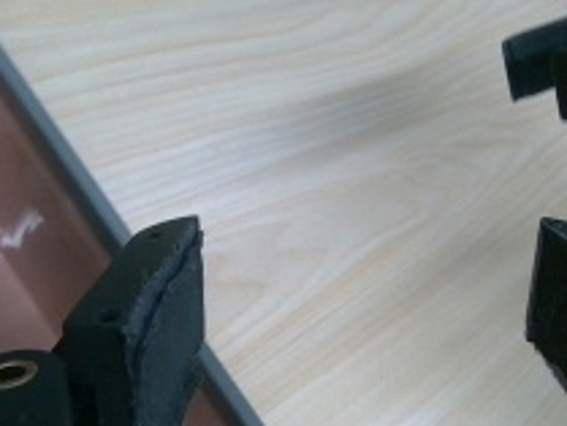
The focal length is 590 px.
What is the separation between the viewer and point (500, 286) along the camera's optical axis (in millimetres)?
338

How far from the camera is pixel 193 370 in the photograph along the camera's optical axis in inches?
3.82

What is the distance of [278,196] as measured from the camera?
0.302 meters

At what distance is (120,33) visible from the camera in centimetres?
30.8

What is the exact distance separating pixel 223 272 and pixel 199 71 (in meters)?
0.114

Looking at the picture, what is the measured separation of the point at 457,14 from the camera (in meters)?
0.447

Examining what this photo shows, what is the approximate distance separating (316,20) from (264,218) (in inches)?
6.05

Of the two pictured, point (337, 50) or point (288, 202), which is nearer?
point (288, 202)

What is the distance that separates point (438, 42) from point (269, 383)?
284mm

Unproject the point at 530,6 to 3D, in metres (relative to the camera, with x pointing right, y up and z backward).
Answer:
(0.216, 0.180, -0.503)

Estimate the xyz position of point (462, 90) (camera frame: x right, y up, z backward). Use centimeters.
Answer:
(12.6, 8.5, -40.7)

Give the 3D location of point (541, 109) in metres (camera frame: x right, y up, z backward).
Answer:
(0.197, 0.079, -0.438)

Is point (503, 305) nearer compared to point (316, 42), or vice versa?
point (503, 305)

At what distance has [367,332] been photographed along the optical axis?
0.941 feet

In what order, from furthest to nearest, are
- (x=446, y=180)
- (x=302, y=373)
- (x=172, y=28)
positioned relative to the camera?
1. (x=446, y=180)
2. (x=172, y=28)
3. (x=302, y=373)

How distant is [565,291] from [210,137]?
0.233 m

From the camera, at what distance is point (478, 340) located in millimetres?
312

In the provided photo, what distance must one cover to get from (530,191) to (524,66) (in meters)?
0.194

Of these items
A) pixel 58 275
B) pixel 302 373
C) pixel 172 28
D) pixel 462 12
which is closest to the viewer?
pixel 58 275

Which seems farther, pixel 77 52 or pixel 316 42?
pixel 316 42

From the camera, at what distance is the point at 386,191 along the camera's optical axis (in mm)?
335

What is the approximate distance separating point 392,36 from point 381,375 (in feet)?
0.770

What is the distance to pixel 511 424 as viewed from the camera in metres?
0.295
